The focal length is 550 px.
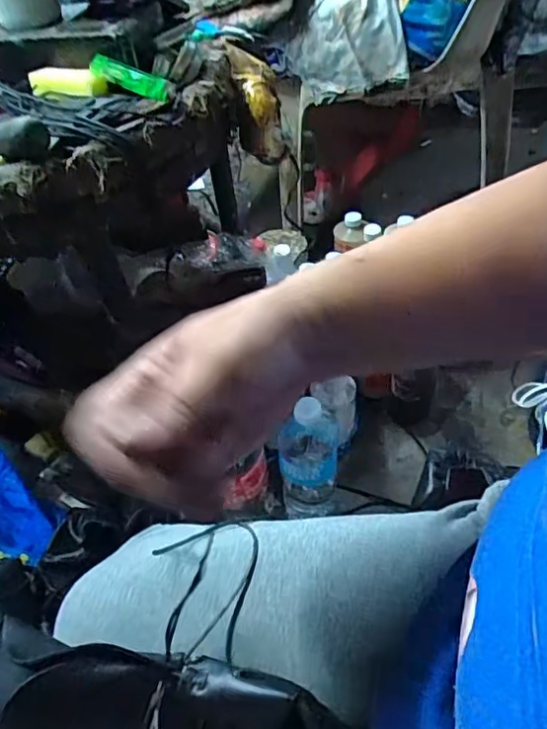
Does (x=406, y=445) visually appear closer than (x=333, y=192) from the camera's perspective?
Yes

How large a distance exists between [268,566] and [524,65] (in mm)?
1508

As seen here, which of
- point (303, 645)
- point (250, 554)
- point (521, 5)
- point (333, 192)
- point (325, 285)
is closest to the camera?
point (325, 285)

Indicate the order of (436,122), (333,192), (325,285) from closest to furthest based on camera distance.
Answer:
(325,285) → (333,192) → (436,122)

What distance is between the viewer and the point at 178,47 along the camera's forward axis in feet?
1.75

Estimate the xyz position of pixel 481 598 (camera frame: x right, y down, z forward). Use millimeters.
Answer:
(83, 93, 220)

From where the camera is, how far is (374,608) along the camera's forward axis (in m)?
0.31

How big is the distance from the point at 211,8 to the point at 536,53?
0.97 metres

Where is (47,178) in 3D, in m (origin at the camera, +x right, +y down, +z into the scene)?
(-0.175, -0.144, 0.428)

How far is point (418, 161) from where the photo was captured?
1.35 m

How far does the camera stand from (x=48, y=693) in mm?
285

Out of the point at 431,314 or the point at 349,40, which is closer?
the point at 431,314

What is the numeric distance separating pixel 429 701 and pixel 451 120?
1443 millimetres

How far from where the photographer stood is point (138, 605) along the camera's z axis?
0.33 metres

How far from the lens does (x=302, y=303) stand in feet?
0.86

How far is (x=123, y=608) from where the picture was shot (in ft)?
1.10

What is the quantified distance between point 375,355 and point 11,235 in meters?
0.32

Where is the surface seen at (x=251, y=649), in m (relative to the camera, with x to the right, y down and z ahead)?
(-0.012, 0.160, 0.310)

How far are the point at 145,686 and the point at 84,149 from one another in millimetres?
375

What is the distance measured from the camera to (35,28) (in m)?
0.51

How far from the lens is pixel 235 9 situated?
2.656ft

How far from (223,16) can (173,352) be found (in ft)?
2.56

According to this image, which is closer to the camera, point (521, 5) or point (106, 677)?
point (106, 677)
